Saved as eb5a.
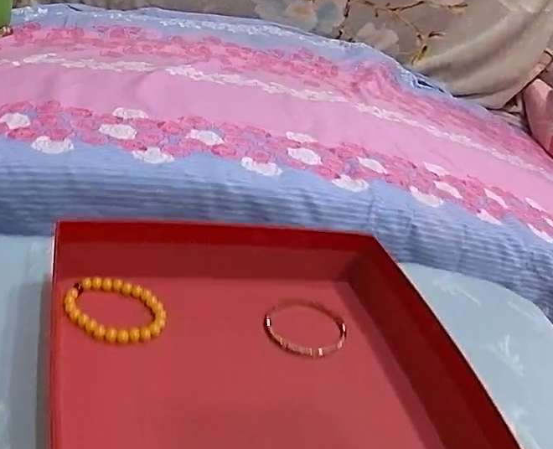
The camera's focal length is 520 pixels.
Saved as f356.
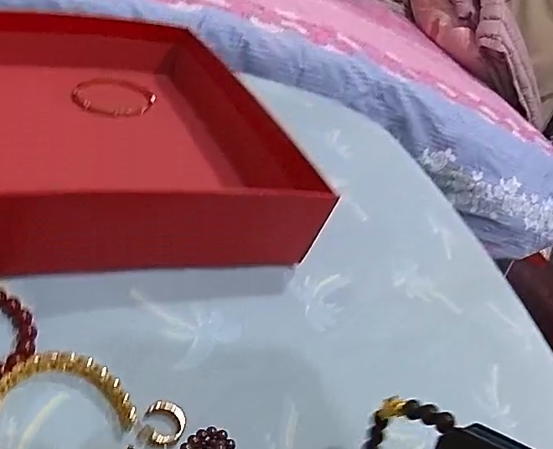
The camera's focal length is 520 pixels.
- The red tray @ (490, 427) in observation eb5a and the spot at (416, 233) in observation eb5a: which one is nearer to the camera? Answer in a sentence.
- Weighing the red tray @ (490, 427) in observation eb5a against the spot at (416, 233) in observation eb5a for camera distance, the nearer is the red tray @ (490, 427) in observation eb5a.
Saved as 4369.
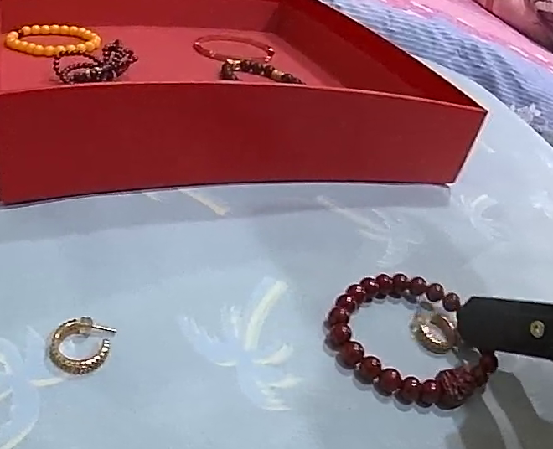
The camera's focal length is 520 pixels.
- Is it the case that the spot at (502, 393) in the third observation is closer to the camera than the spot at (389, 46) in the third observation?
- yes
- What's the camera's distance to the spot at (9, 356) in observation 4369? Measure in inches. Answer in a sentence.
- The distance from the camera to the spot at (9, 356) in observation 4369 is 5.2 inches.
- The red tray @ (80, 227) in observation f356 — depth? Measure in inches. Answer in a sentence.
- From where the picture was taken, the red tray @ (80, 227) in observation f356 is about 8.0 inches away.
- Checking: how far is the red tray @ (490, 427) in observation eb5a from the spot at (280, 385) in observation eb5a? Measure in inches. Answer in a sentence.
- Between the red tray @ (490, 427) in observation eb5a and the spot at (280, 385) in observation eb5a, the distance is 5.2 inches.
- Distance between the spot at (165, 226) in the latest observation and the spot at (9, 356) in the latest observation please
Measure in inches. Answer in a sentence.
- Going straight from the spot at (165, 226) in the latest observation to the spot at (9, 356) in the latest observation covers 3.2 inches.
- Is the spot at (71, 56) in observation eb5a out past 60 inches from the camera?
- no
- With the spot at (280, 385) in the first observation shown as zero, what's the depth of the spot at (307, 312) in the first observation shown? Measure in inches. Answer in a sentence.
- Relative to the camera, the spot at (307, 312) in the first observation shown is deeper than the spot at (280, 385) in the first observation shown by 2.8 inches.
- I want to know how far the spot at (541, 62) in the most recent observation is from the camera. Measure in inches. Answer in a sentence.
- Along the camera's viewing axis, the spot at (541, 62) in the most recent observation is 29.9 inches out.
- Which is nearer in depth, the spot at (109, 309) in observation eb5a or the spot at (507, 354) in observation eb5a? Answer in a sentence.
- Looking at the spot at (109, 309) in observation eb5a and the spot at (507, 354) in observation eb5a, what sits nearer the lens is the spot at (109, 309) in observation eb5a.
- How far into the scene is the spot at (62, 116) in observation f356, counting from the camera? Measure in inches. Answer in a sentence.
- The depth at the spot at (62, 116) in observation f356 is 12.7 inches.
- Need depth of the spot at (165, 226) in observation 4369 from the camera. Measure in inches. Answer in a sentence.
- Relative to the camera, the spot at (165, 226) in observation 4369 sits at a depth of 7.7 inches.
